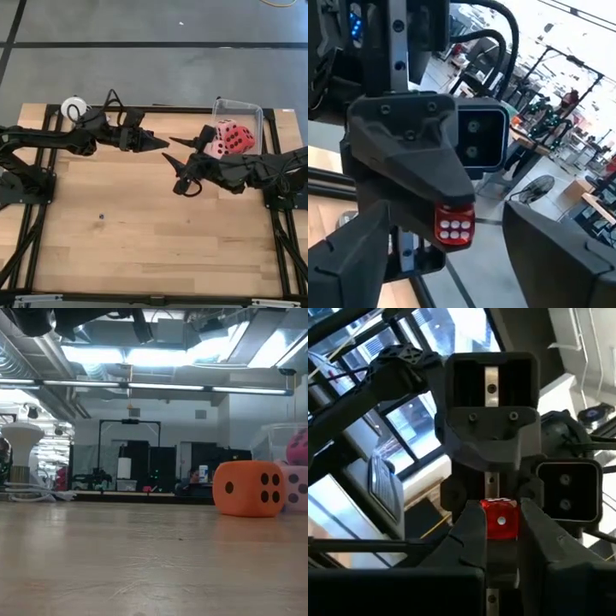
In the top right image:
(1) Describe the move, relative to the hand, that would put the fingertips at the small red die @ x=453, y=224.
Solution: Shift 0.2cm right, 0.8cm down and 0.6cm forward.
